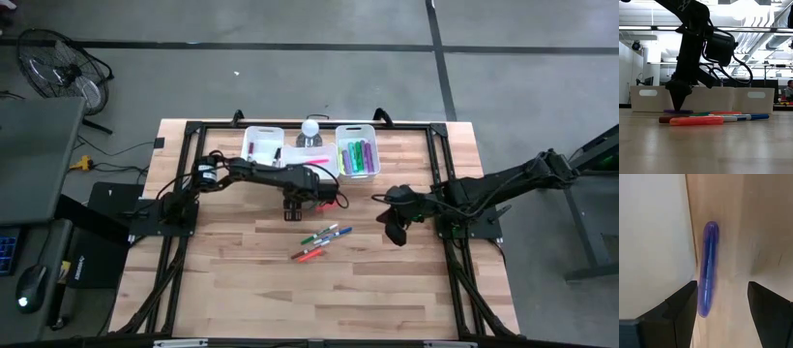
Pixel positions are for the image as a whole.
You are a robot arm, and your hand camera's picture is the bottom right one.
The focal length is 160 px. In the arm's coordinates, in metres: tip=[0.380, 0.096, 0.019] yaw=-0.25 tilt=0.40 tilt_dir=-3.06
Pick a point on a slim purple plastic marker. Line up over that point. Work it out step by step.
Slim purple plastic marker: pixel (707, 268)
Where the gripper would land: (731, 278)
Gap right in the image: about -0.018 m
Gap up in the image: about 0.008 m
Image right, in the arm's axes = (cos(yaw), sin(yaw)) = (cos(-0.25), sin(-0.25)) = (0.969, -0.247)
Image up, in the arm's axes = (-sin(yaw), cos(yaw)) = (0.247, 0.969)
Move = gap right * image right + gap up * image up = -0.018 * (0.969, -0.247) + 0.008 * (0.247, 0.969) = (-0.015, 0.012) m
Goal = tip + move = (0.380, 0.096) + (-0.015, 0.012) = (0.365, 0.108) m
Length of the move = sqrt((-0.015)^2 + 0.012^2) = 0.019 m
Lined up before the move (within 0.02 m)? 0.019 < 0.02, so yes
